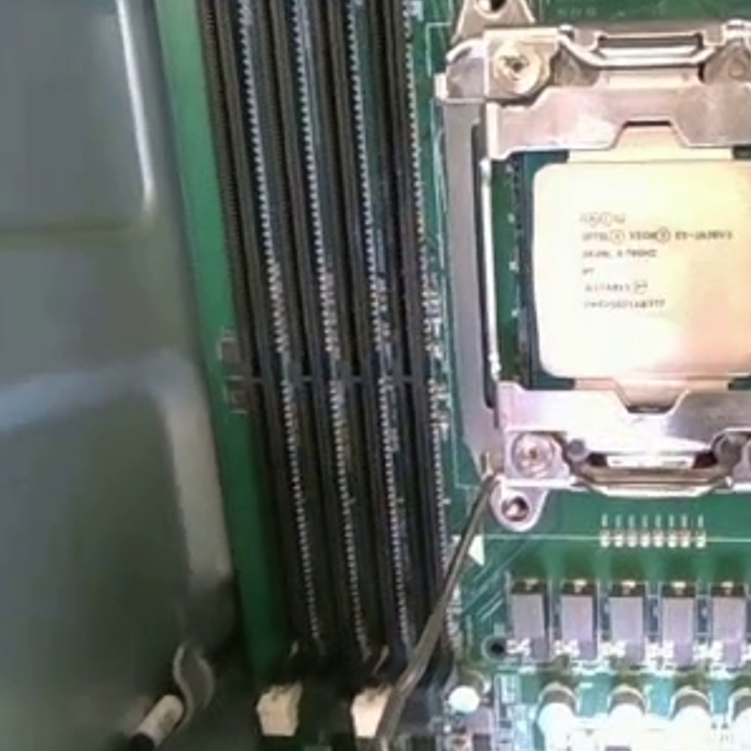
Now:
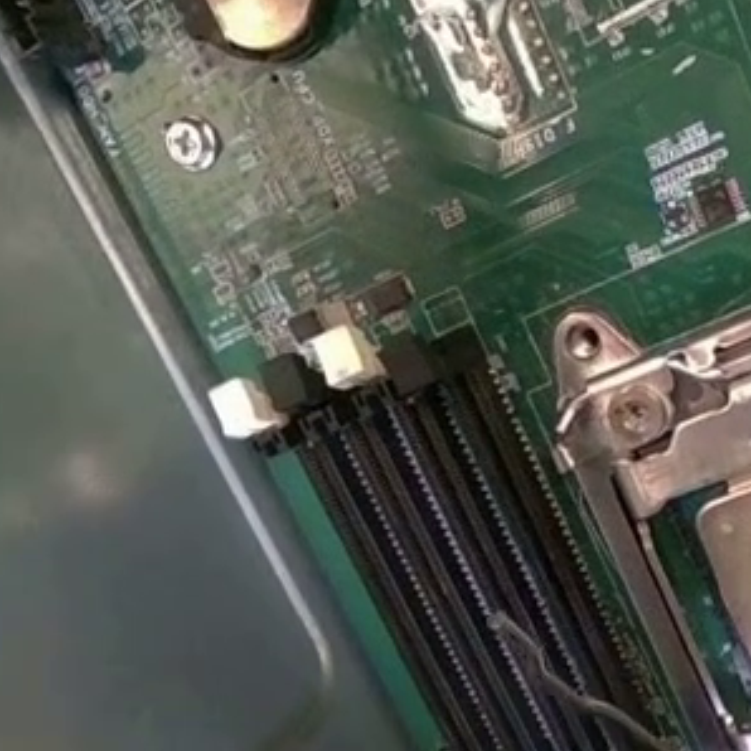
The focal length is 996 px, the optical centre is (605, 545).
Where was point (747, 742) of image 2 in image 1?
[505, 389]
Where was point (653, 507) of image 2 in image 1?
[501, 153]
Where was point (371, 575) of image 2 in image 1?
[223, 138]
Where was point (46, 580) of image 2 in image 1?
out of view
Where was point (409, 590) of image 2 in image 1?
[253, 166]
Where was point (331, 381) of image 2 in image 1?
out of view
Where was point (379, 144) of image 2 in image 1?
out of view
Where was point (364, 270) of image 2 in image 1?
out of view
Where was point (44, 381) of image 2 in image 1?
out of view
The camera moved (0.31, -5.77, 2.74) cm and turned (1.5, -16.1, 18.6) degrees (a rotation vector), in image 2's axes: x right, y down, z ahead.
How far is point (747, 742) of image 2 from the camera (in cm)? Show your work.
In image 1: (505, 389)
Lens distortion: small
Without the rotation = (505, 389) rotated by (-1.5, 16.1, -18.6) degrees = (741, 409)
Parallax in y = 409 - 742 = -333 px
Pixels from centre = 409 - 545 = -136 px
Depth = (focal length * move down - pixels from centre * move ahead) / parallax = (996 * (-5.77) - (-136) * 2.74) / (-333) = (-5746.92 - (-372.64)) / (-333) = -5374.28 / (-333) = 16.1 cm
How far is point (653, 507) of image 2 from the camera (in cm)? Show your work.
In image 1: (501, 153)
Lens distortion: small
Without the rotation = (501, 153) rotated by (-1.5, 16.1, -18.6) degrees = (663, 193)
Parallax in y = 193 - 507 = -314 px
Pixels from centre = 193 - 545 = -352 px
Depth = (focal length * move down - pixels from centre * move ahead) / parallax = (996 * (-5.77) - (-352) * 2.74) / (-314) = (-5746.92 - (-964.48)) / (-314) = -4782.44 / (-314) = 15.2 cm
